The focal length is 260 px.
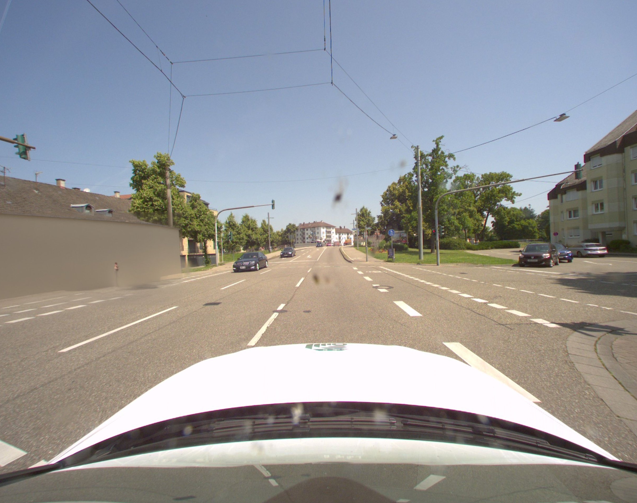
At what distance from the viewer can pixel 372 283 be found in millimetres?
10911

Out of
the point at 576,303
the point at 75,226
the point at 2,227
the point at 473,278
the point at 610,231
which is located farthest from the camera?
the point at 610,231

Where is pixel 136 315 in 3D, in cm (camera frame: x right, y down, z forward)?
(-466, 162, 664)

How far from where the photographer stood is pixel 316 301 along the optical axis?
753 centimetres

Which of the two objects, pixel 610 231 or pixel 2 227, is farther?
pixel 610 231

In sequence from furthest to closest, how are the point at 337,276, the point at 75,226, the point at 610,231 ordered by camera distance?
1. the point at 610,231
2. the point at 75,226
3. the point at 337,276

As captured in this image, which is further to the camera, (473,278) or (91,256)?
(91,256)

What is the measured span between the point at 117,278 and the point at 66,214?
350 inches

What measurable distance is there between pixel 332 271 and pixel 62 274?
95.3ft

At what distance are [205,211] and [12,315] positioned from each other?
2706 cm

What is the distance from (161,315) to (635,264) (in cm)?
2667

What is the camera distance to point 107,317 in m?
6.65

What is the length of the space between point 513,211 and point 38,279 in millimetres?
85818

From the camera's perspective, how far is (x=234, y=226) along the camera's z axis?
40.1m

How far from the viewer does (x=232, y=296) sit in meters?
8.83

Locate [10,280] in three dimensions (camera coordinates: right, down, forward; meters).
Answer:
(-26.81, 2.51, 22.77)

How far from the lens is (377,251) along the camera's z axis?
38246mm

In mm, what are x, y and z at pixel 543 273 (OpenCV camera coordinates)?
(11516, 1114, 12862)

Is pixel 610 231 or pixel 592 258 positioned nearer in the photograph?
pixel 592 258

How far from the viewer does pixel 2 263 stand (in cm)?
2247

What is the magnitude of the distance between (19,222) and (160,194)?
40.5 ft

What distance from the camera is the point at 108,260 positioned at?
31.4 metres

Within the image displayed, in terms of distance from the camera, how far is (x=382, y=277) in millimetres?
13044
